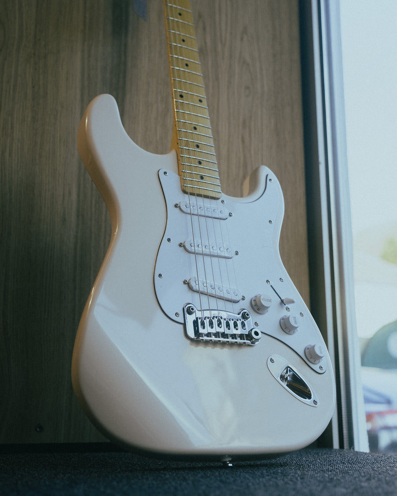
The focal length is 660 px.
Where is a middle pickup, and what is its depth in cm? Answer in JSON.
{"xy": [208, 248], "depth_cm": 85.0}
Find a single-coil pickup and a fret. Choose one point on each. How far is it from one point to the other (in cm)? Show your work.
Single-coil pickup: at (214, 289), depth ≈ 81.8 cm
Fret: at (204, 189), depth ≈ 89.9 cm
Gap across the image ≈ 13.3 cm
Depth gap = 89.9 - 81.8 = 8.1 cm
Total distance = √(gap across the image² + depth gap²) = √(13.3² + 8.1²) = 15.6 cm
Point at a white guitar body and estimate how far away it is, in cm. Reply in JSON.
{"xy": [164, 303], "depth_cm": 77.8}
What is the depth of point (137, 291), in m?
0.769
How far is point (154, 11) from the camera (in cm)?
115.4
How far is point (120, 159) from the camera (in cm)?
84.2
